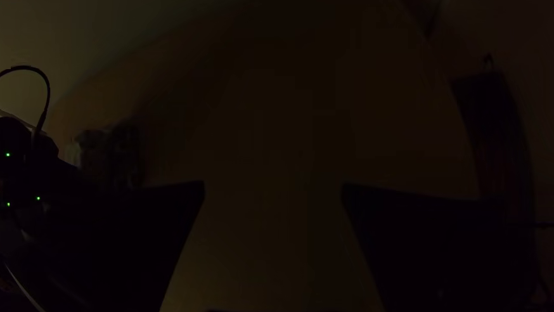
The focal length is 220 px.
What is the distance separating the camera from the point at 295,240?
26.6 centimetres

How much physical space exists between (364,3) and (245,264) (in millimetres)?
470

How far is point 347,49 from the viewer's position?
292mm

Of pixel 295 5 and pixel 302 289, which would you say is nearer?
pixel 302 289

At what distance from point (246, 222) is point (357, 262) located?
0.16 m

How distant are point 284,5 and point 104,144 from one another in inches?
18.48

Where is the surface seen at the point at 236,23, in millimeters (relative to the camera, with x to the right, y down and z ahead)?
(-76, -247, 349)

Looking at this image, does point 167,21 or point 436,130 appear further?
point 167,21

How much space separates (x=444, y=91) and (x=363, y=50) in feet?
0.47

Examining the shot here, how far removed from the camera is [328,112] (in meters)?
0.28

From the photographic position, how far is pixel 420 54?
265 millimetres

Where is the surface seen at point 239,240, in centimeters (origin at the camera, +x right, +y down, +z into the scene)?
(-5.0, 11.6, 27.9)

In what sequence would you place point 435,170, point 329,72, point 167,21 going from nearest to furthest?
point 435,170 → point 329,72 → point 167,21

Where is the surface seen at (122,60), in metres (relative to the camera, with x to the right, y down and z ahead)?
(-0.407, -0.237, 0.422)

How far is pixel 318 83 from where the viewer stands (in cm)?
29.3

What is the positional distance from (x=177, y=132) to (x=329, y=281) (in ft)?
1.04

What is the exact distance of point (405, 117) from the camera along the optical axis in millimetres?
259

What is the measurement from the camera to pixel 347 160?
0.883 feet

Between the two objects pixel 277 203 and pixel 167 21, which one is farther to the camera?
pixel 167 21

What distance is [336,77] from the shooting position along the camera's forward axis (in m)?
0.29

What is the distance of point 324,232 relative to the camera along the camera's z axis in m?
0.26

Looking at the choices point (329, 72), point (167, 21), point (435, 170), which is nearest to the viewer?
point (435, 170)

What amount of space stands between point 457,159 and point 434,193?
6.3 centimetres
